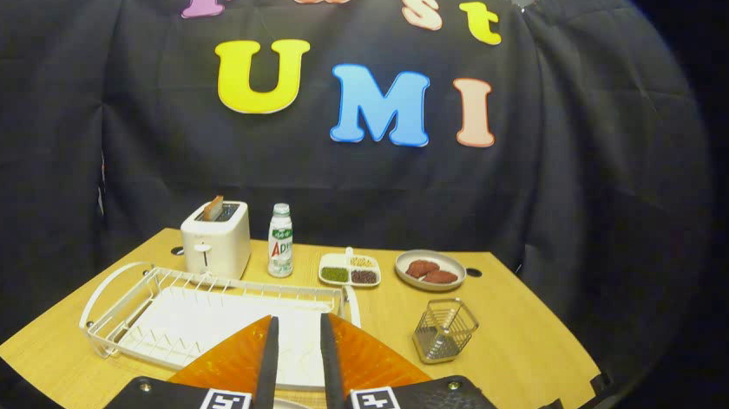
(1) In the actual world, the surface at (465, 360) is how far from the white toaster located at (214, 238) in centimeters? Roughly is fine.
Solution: Best guess: 54 centimeters.
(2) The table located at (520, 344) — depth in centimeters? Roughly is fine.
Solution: 43 centimeters or so.
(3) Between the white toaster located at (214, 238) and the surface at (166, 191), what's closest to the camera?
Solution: The white toaster located at (214, 238), I think.
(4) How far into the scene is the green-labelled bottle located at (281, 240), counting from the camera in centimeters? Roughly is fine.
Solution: It's 61 centimeters away.
